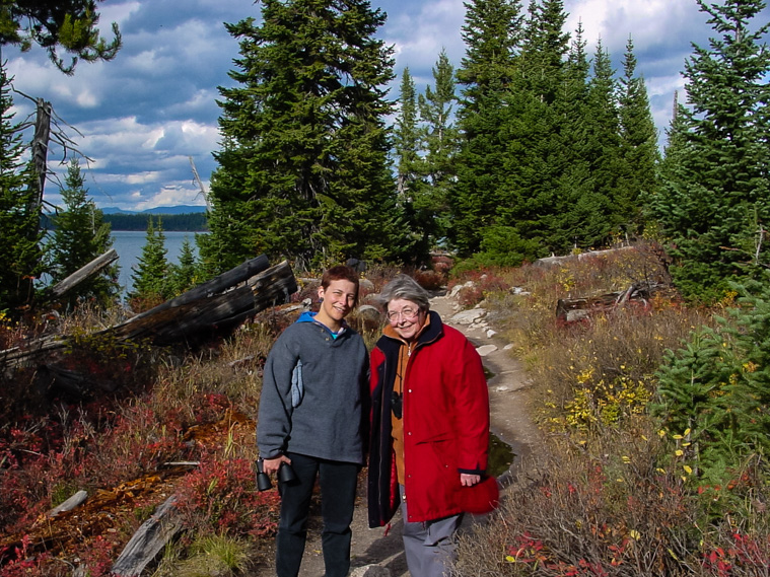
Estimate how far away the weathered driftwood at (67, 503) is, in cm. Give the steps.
Edge pixels: (51, 516), (87, 492)
True span: about 34.7 cm
Span in pixels = sqrt((87 - 51)^2 + (516 - 492)^2) = 43 px
Focal length: about 680 px
Depth = focal length * true span / span in pixels = 680 * 34.7 / 43 = 548.7 cm
